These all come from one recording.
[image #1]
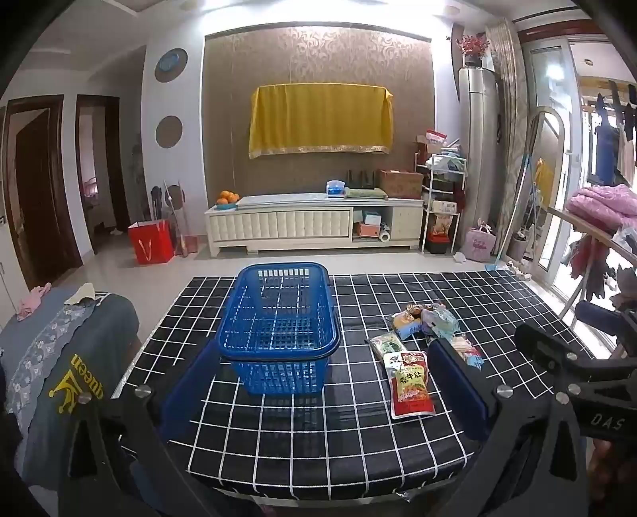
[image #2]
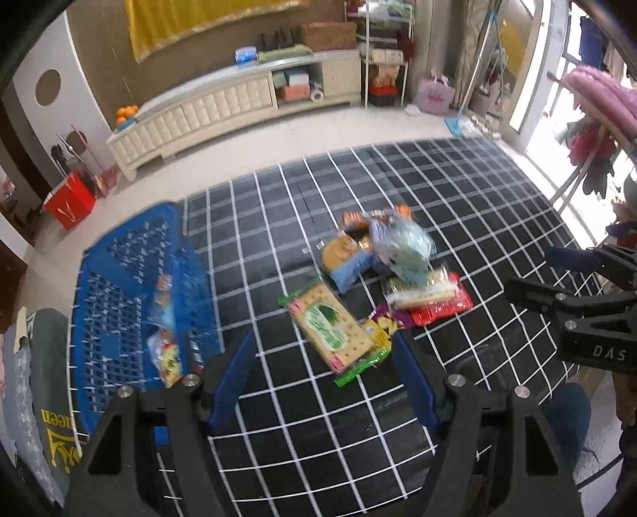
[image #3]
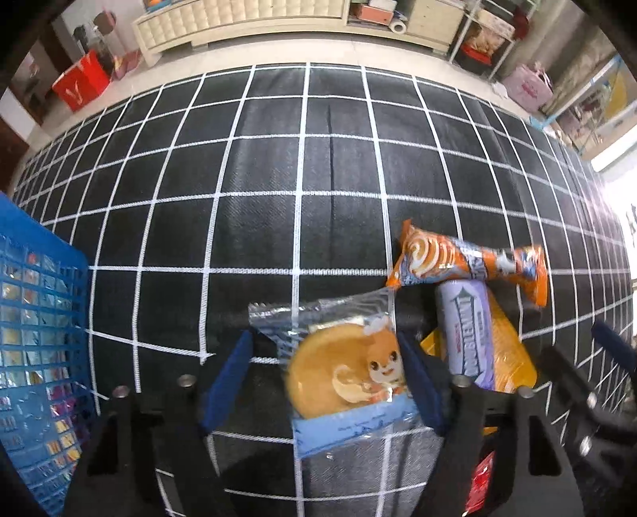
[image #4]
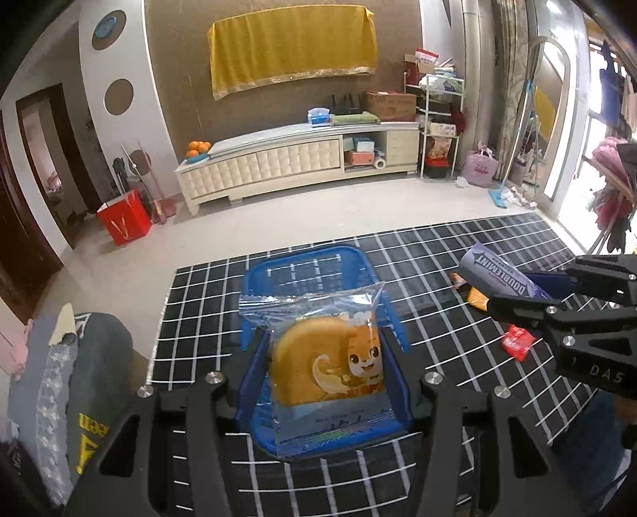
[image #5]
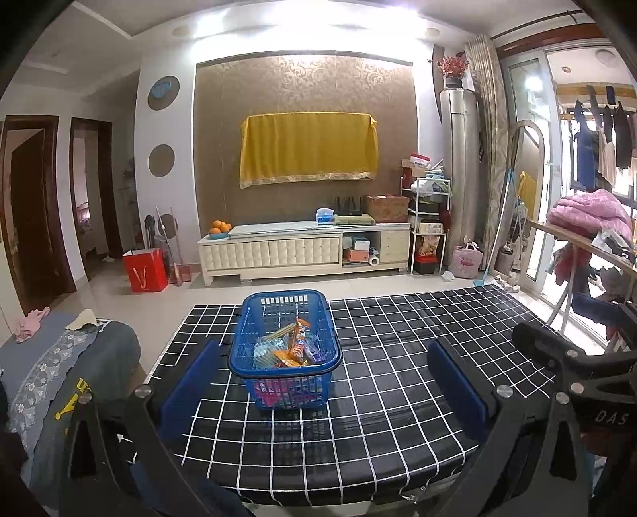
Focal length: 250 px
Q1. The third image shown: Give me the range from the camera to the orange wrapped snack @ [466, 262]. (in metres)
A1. around 0.11 metres

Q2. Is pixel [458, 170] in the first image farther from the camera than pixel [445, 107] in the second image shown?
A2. yep

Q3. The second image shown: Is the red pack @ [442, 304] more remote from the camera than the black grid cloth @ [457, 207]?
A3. nope

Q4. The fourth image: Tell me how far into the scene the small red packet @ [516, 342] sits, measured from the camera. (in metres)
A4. around 0.32 metres

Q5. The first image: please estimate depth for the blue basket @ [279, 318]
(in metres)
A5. around 0.56 metres

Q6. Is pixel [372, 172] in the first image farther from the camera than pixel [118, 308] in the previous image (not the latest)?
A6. yep

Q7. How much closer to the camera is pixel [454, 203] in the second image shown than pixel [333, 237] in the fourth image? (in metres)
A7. 0.88 metres

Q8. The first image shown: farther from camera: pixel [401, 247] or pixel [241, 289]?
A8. pixel [401, 247]

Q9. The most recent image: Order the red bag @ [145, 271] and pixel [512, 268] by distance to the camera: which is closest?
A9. the red bag @ [145, 271]

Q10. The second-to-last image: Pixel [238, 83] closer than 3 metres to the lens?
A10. yep

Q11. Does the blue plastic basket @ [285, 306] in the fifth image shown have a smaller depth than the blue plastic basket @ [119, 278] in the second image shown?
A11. nope

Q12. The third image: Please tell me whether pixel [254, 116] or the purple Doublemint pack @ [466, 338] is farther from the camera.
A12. pixel [254, 116]

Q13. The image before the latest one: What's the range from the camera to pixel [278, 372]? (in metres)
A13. around 0.10 metres

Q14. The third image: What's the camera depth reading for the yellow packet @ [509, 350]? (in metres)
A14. around 0.11 metres

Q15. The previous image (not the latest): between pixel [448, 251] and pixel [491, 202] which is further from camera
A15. pixel [491, 202]

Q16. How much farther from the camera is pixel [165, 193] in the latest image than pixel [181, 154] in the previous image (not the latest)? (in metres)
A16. 0.28 metres

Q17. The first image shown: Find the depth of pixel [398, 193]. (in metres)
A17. around 1.82 metres

